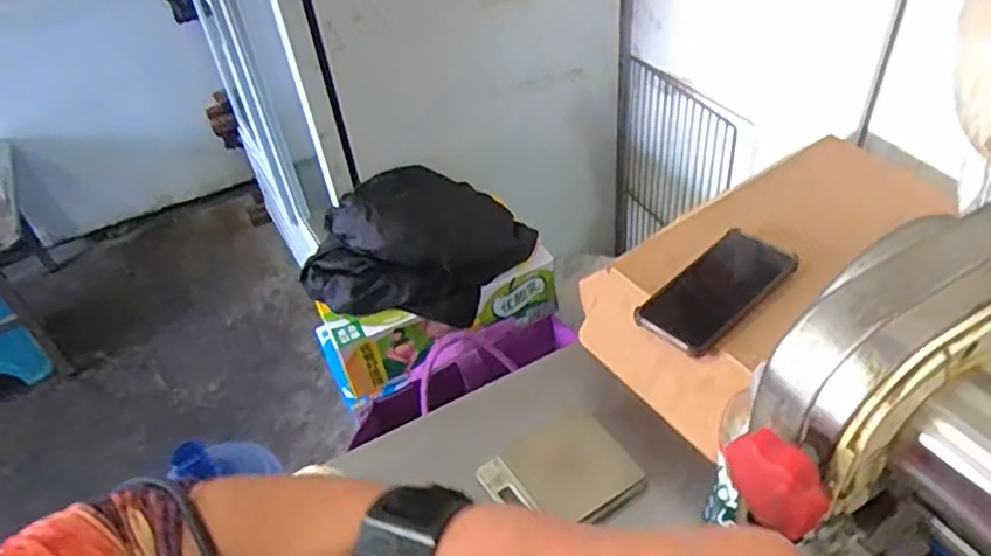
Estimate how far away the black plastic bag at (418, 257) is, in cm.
105.0
